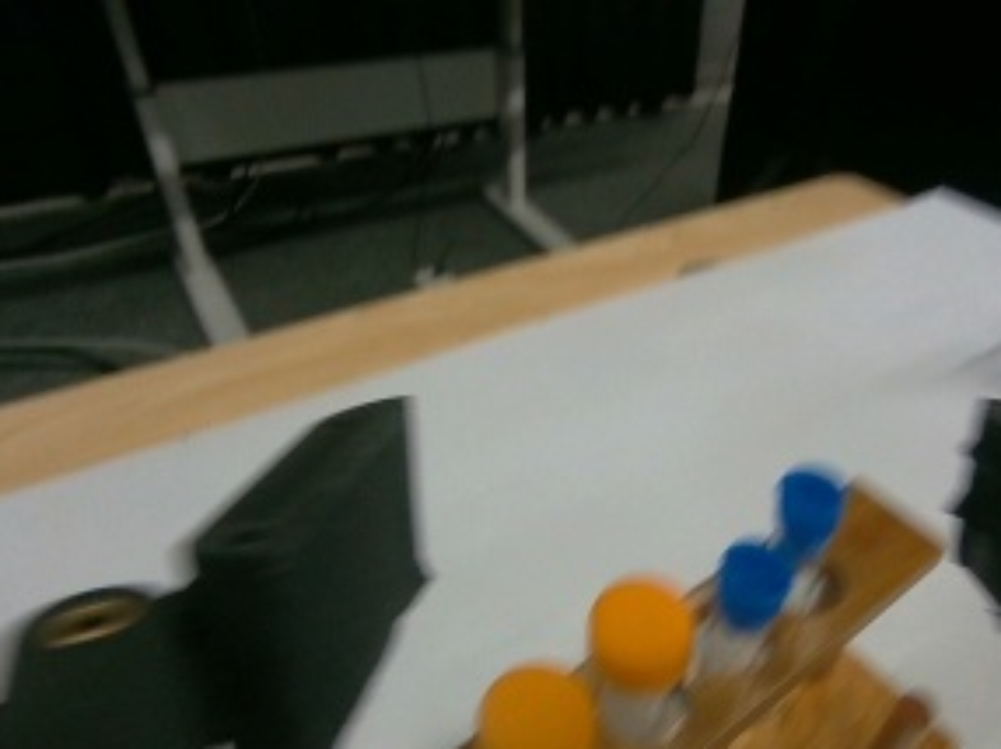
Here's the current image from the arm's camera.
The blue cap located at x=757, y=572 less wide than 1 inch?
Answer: Yes.
